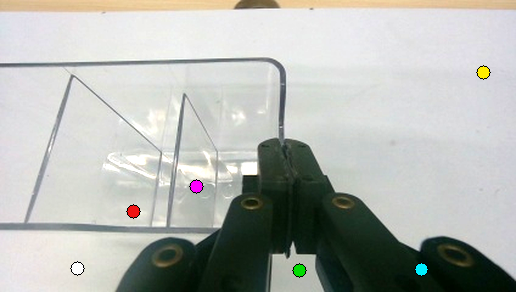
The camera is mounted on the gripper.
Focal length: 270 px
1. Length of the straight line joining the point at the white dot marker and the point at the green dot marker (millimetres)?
163 millimeters
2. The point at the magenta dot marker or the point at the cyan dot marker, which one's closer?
the point at the cyan dot marker
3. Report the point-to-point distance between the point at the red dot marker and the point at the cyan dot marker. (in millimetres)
197 millimeters
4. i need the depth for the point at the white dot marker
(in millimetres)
194 millimeters
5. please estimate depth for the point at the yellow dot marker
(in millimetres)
202 millimeters
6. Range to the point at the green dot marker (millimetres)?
178 millimeters
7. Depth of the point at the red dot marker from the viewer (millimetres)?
200 millimeters
